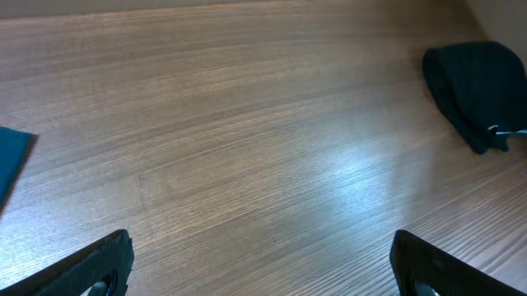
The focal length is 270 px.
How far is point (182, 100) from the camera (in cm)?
42.4
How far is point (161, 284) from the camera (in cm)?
33.8
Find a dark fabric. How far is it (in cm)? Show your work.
Location: (473, 71)
Edge pixels: (471, 43), (483, 152)
Size in pixels = sqrt((483 - 471)^2 + (152 - 43)^2) = 110 px
True size: about 25.6 cm
Depth = focal length * true size / size in pixels = 270 * 25.6 / 110 = 62.8 cm
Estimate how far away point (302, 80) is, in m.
0.504
